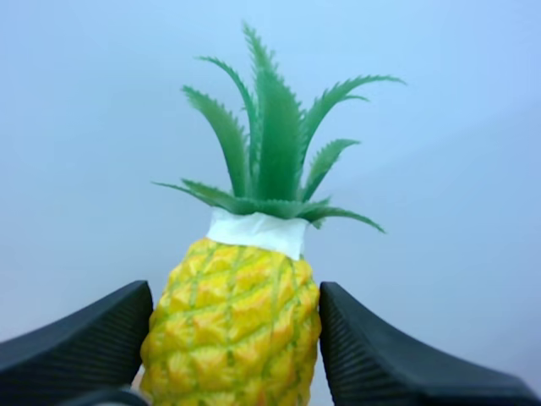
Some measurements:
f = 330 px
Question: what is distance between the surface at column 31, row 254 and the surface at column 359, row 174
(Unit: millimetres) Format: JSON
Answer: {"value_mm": 388}

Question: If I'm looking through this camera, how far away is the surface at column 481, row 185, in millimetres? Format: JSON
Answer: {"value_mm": 270}

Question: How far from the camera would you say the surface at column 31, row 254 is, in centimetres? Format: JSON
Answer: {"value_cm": 38.8}

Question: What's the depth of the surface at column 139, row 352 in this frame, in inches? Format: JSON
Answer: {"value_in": 4.3}

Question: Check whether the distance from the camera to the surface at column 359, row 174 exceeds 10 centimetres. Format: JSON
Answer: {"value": true}

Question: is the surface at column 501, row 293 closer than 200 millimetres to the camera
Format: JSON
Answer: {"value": false}

